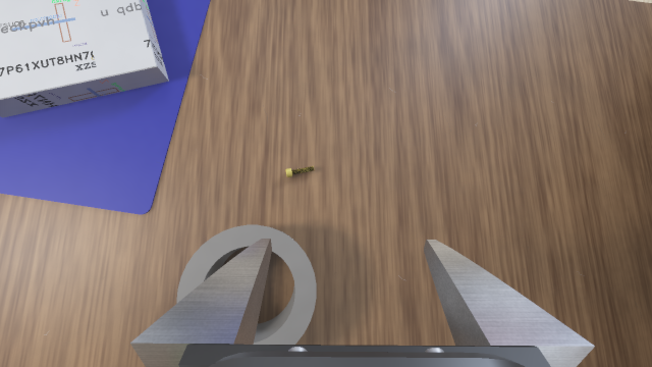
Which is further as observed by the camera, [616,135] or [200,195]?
[616,135]

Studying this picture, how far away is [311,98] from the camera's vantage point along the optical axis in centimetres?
31.2

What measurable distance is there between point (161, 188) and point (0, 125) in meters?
0.164

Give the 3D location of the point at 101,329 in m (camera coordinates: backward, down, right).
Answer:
(-0.243, 0.133, -0.204)

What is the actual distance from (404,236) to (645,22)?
0.511m

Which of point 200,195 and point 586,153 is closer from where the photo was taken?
point 200,195

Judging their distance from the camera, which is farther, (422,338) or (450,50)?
(450,50)

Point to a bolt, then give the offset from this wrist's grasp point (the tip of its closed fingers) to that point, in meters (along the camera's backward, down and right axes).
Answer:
[299,170], offset (-0.164, -0.042, -0.039)

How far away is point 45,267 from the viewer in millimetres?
246

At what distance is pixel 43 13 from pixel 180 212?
0.233 metres

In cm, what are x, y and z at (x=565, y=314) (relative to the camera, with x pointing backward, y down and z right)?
(-30.3, 14.9, 27.2)

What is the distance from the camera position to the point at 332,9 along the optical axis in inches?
13.31

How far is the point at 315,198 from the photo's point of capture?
0.954 feet

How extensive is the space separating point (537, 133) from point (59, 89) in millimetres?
532

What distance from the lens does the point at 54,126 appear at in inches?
10.56

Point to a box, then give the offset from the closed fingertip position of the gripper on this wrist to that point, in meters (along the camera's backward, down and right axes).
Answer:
(74, 51), offset (-0.134, -0.155, -0.252)

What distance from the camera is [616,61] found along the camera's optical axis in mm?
384

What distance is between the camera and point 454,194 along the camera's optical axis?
0.313m

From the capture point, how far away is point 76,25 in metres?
0.262
